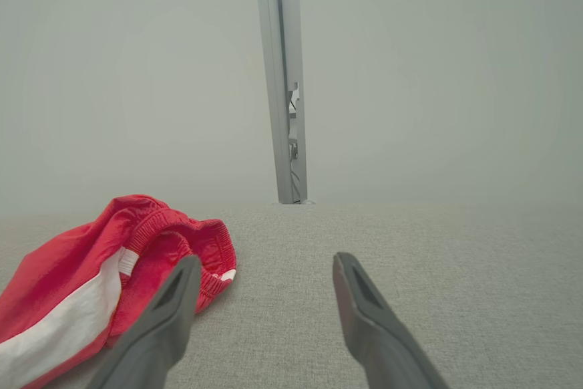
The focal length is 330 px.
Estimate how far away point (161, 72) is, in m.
0.692
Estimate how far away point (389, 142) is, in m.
0.685
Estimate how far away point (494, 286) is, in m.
0.283
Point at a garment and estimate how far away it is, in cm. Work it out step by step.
Location: (85, 283)
Edges: (28, 255), (83, 360)
Apparent size = √((83 - 28)² + (360 - 255)²) = 119 px
Physical size ≈ 8.7 cm
Distance from the camera = focal length · physical size / apparent size = 330 · 8.7 / 119 = 24.1 cm
